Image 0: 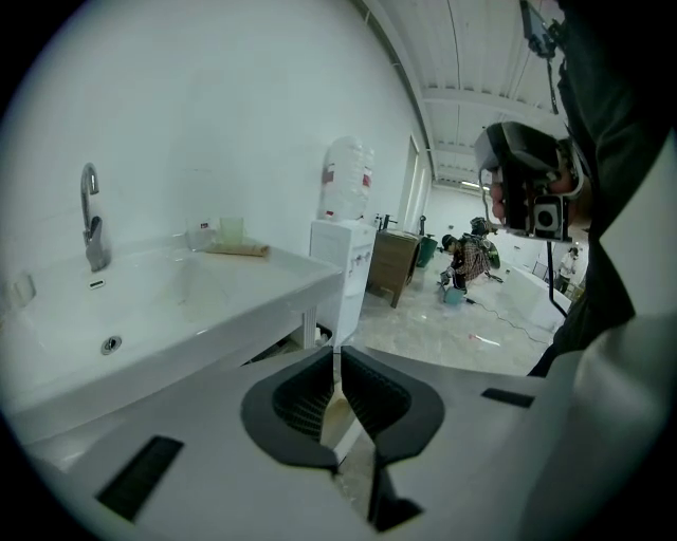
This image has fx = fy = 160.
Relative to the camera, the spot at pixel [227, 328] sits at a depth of 161 millimeters.
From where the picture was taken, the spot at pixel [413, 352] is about 1081 millimeters away.
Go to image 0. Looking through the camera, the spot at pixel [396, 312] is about 1557 millimeters away.
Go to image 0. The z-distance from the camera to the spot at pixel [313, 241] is 959 millimeters.
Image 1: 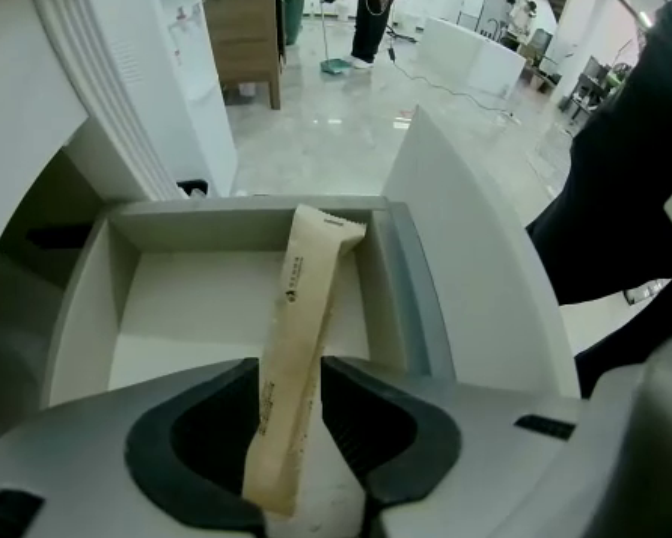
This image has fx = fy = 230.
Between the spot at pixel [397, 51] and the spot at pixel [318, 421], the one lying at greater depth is the spot at pixel [397, 51].
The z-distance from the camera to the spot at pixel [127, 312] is 144 millimeters.
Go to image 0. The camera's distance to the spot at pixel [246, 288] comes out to 287 millimeters.
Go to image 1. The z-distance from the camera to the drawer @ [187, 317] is 156 millimeters.
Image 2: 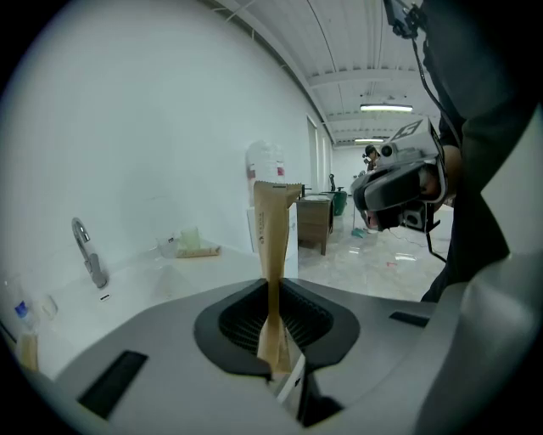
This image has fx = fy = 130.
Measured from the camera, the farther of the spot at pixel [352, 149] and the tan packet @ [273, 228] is the spot at pixel [352, 149].
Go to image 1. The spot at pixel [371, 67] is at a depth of 1784 millimeters.
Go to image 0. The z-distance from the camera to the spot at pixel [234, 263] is 383 millimeters.
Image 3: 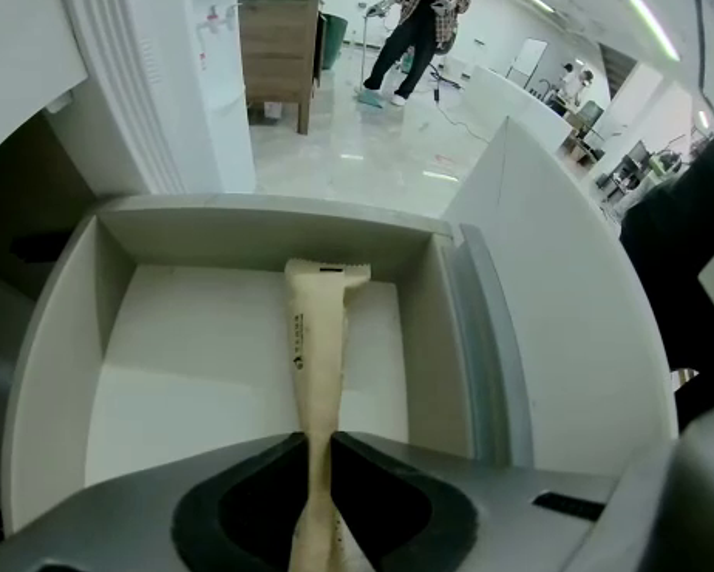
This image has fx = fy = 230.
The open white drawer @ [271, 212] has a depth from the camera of 120 millimeters.
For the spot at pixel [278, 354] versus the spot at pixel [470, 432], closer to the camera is the spot at pixel [470, 432].
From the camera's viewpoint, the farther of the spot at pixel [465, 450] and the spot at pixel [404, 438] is the spot at pixel [404, 438].
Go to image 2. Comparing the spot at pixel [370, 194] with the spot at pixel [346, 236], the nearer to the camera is the spot at pixel [370, 194].
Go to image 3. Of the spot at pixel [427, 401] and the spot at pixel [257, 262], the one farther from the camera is the spot at pixel [257, 262].
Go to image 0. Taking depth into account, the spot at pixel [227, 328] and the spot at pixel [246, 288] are 139 millimeters apart.
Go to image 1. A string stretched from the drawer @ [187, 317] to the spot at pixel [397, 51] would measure 3661 millimeters.
